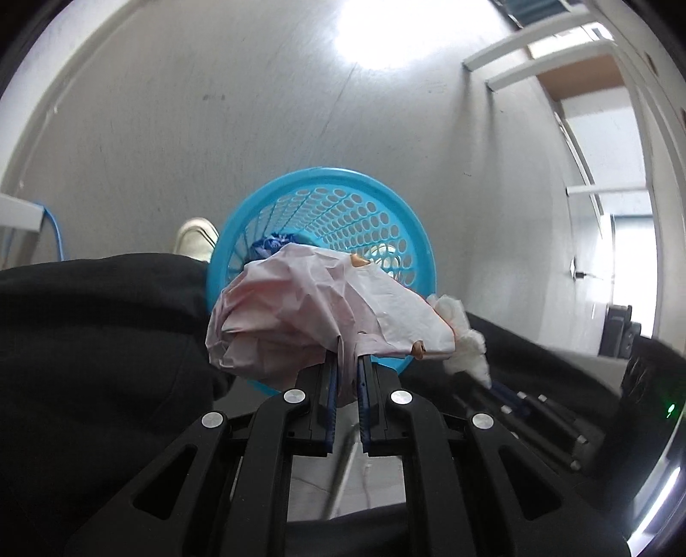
1. Camera-to-crumpled pinkish-white wrapper at pixel (309, 312) range? Give it in cm.
10.6 cm
2. When you look at this picture and think about how far things are from the camera, which would you say is nearer, the surface at (317, 418) or the surface at (210, 91)?
the surface at (317, 418)
3. The surface at (398, 177) vs the surface at (234, 141): is the first one farther from the camera?
yes
4. Tell me the distance from the camera to the surface at (215, 127). Give it in cm.
41.2 cm
